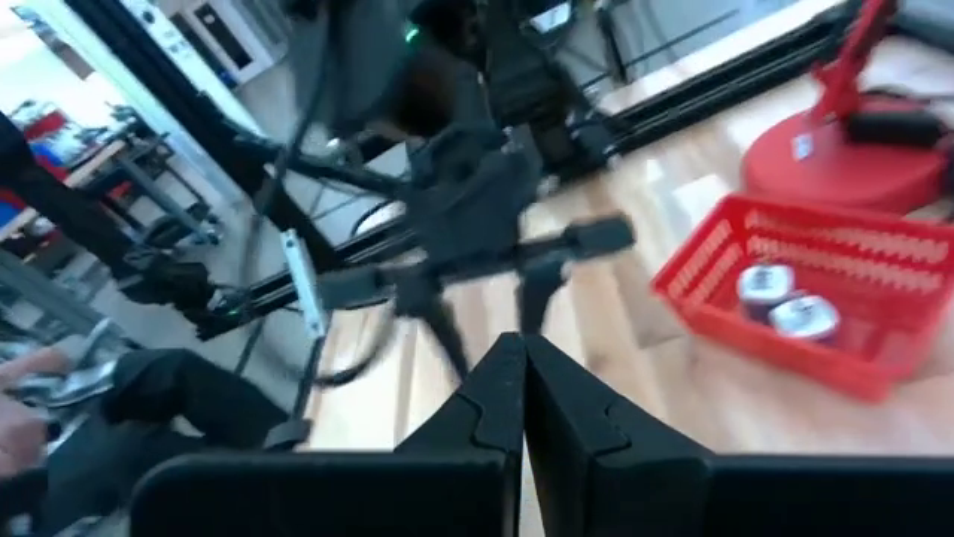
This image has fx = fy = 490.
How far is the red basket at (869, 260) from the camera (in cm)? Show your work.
Physical size ≈ 11.3 cm
Edge pixels: (789, 369), (816, 207)
Size in pixels = sqrt((816 - 789)^2 + (369 - 207)^2) = 164 px
Depth = focal length * physical size / size in pixels = 490 * 11.3 / 164 = 33.8 cm
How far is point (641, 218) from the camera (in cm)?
49.8
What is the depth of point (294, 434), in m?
0.51
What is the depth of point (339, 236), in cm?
76.4
